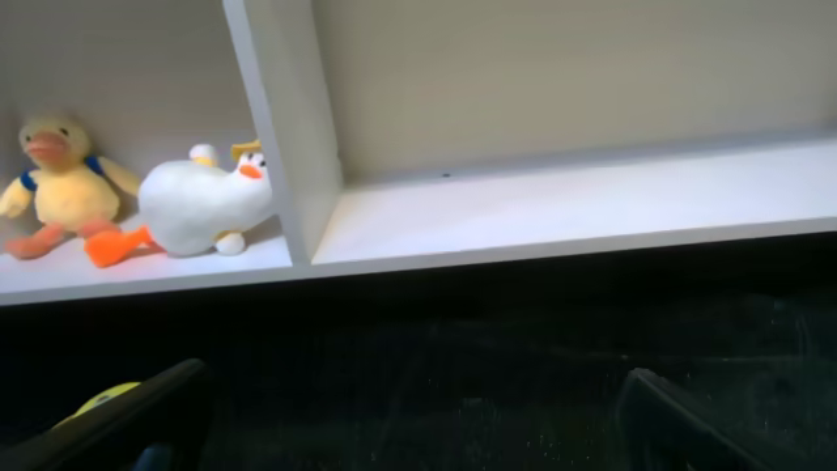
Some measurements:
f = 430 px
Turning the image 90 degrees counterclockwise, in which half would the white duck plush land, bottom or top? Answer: Bottom.
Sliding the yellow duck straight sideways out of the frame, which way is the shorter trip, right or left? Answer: Left.
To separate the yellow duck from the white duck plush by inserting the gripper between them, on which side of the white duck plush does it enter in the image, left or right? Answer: Left.
